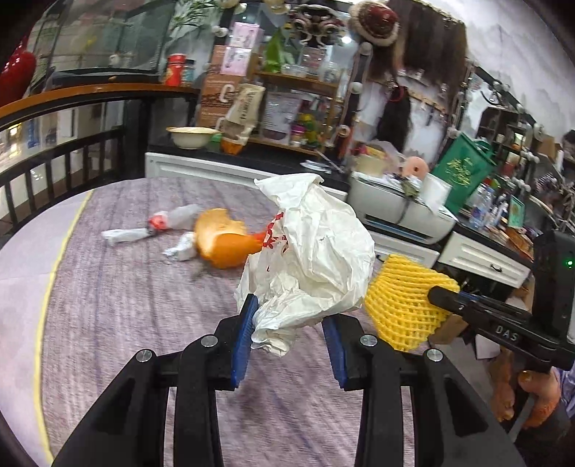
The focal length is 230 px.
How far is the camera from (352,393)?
17.3cm

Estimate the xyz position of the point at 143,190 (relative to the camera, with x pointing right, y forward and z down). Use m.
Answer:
(-0.341, 0.448, -0.106)

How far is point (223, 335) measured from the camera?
8.2 centimetres

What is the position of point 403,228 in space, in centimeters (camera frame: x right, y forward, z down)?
(40.5, 71.2, -2.2)

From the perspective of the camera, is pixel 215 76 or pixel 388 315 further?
pixel 215 76

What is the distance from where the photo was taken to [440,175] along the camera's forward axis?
74.7 centimetres

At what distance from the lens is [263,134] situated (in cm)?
87.8

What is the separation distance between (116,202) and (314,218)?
1.553 ft

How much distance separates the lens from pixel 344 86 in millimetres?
814

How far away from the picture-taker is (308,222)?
108 millimetres

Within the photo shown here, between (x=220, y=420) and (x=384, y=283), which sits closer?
(x=220, y=420)

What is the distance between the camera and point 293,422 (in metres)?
0.141

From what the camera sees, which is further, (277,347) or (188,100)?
(188,100)

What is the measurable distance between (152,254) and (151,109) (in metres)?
1.250

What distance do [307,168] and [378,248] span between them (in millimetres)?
387

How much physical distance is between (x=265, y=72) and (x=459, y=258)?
109.1cm

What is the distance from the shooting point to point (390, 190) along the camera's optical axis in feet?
2.106
